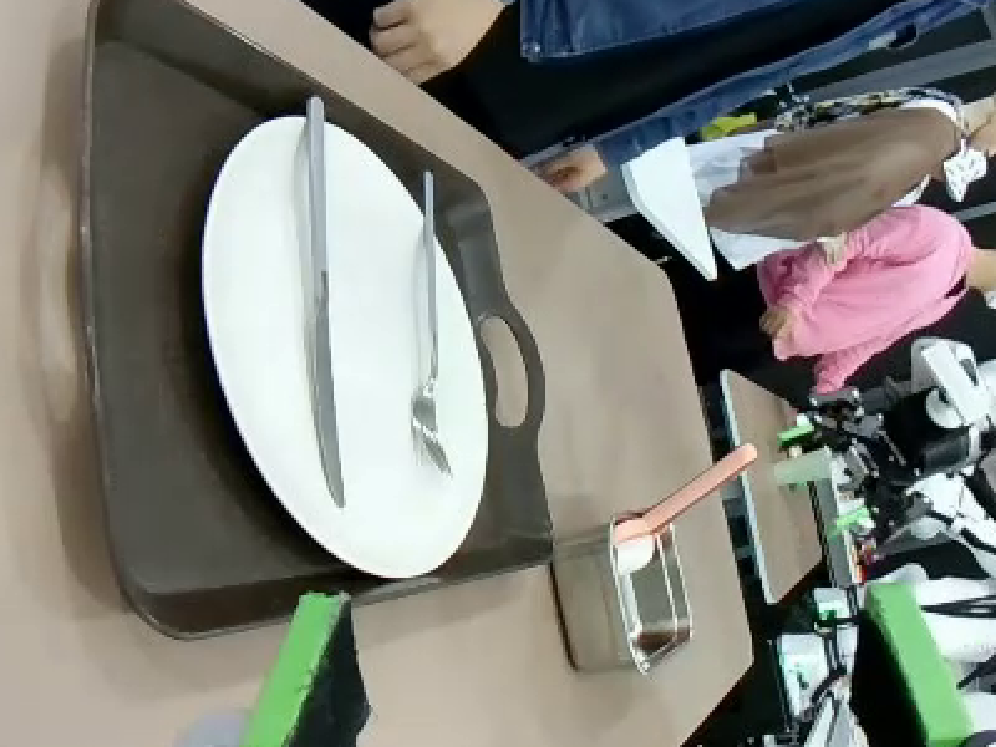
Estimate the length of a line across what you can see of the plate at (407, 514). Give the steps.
Physical size ≈ 24.8 cm
Edges: (269, 124), (419, 573)
Size in pixels = sqrt((419 - 269)^2 + (573 - 124)^2) = 473 px
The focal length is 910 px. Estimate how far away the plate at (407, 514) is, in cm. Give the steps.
Depth = focal length * physical size / size in pixels = 910 * 24.8 / 473 = 47.7 cm
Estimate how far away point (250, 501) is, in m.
0.387
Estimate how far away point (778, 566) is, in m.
2.241
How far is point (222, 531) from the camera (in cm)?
36.5
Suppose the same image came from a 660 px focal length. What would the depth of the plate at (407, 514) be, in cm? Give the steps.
Depth = focal length * physical size / size in pixels = 660 * 24.8 / 473 = 34.6 cm
